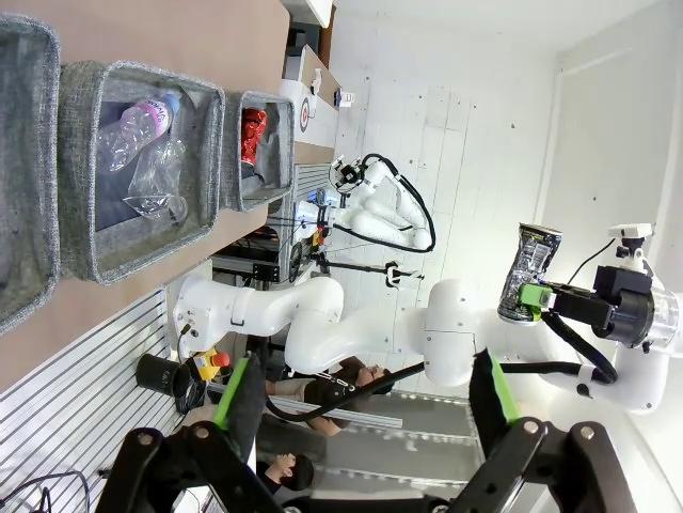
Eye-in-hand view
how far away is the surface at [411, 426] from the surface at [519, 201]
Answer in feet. ~8.3ft
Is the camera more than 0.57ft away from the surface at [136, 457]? No
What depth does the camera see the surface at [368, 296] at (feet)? ~12.7ft
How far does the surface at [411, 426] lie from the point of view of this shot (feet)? ~12.4ft
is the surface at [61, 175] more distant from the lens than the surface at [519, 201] No
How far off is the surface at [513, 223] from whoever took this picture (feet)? ~11.7ft
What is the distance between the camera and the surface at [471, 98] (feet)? ~10.8ft
